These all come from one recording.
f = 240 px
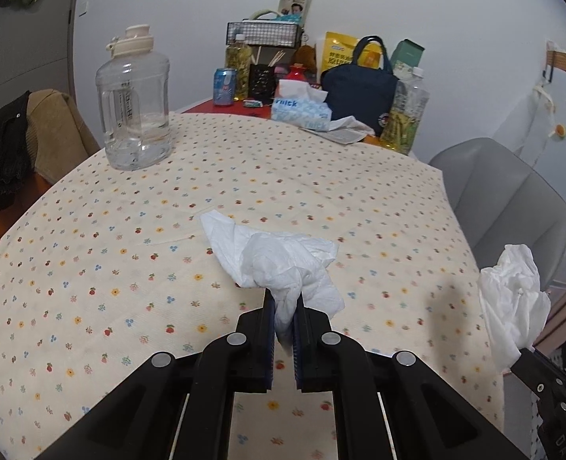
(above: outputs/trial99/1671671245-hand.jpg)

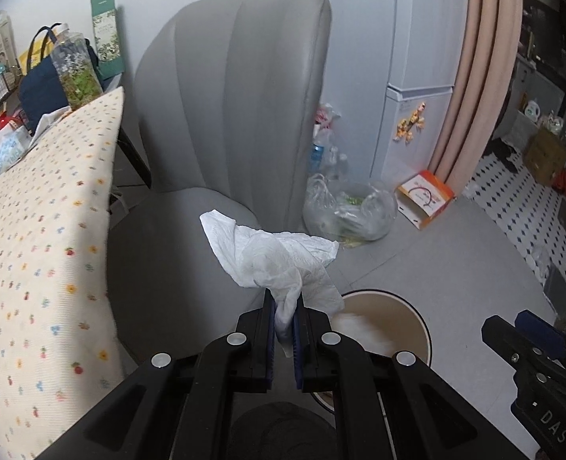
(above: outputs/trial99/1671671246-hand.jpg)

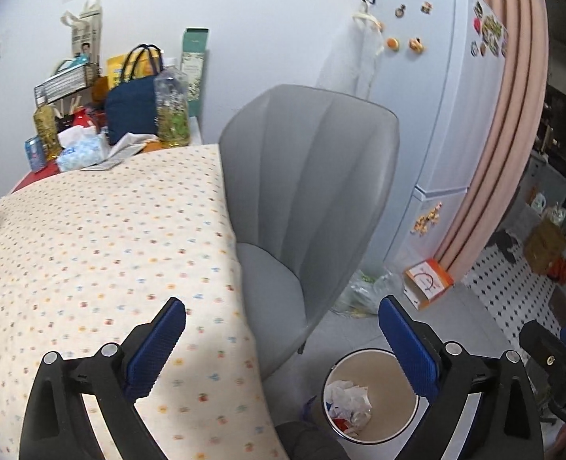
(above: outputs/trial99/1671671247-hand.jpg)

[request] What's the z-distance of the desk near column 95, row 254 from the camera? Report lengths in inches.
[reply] 10.0
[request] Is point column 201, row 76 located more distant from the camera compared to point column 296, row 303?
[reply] yes
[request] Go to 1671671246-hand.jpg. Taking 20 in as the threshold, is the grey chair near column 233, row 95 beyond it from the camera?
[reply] no
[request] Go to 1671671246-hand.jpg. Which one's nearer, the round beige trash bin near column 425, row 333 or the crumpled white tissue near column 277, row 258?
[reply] crumpled white tissue
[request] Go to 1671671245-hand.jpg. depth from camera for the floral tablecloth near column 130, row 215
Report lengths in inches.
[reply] 9.7
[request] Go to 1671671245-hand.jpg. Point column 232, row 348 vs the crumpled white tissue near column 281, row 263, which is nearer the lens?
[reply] point column 232, row 348
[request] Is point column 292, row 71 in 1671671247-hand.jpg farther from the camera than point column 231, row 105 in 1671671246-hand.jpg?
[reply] yes
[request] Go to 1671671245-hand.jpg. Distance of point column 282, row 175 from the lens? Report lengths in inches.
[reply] 13.9
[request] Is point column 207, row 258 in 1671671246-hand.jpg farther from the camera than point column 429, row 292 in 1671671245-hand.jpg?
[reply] yes
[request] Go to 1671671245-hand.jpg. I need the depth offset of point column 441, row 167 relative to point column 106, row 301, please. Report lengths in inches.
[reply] 15.2
